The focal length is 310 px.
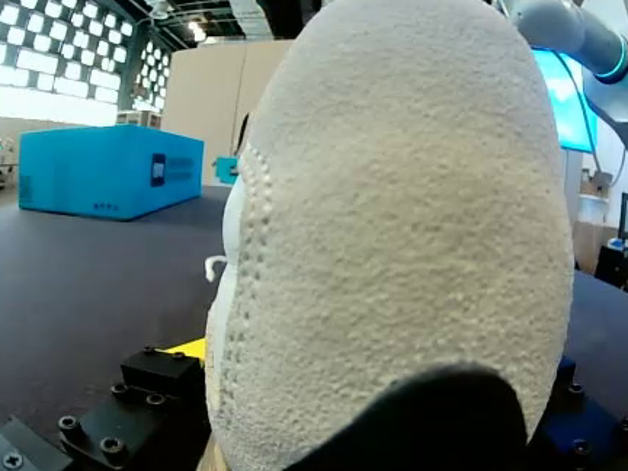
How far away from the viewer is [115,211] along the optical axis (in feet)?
1.293

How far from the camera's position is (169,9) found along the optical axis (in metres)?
4.094

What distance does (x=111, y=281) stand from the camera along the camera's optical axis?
20.6 cm

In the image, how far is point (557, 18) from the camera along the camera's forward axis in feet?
0.899

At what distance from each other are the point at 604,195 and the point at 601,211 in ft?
0.665

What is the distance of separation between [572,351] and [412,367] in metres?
0.189

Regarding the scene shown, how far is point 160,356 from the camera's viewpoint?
0.074 metres

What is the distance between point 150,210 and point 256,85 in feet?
6.945

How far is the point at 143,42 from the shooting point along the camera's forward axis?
15.082 feet

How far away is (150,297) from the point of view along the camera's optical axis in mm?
195

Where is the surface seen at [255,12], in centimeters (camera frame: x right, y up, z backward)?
(-117.4, 388.5, -432.7)

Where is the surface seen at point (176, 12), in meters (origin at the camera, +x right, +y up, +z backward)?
(-2.751, 4.069, -4.225)

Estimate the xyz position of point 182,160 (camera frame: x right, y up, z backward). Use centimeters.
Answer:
(-27.8, 15.1, -58.8)

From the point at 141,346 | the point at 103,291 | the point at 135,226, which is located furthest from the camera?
the point at 135,226

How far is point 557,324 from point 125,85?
21.585ft

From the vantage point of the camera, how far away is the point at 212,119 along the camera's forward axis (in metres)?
2.351

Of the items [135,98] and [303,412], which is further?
[135,98]

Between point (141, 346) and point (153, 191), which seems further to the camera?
point (153, 191)

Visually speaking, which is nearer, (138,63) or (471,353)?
(471,353)

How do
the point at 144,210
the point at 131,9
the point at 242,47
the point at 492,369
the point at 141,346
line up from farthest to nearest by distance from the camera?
the point at 131,9, the point at 242,47, the point at 144,210, the point at 141,346, the point at 492,369

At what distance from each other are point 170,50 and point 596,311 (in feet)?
23.482

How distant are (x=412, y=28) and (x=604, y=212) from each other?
10.960 feet

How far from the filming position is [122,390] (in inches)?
2.31
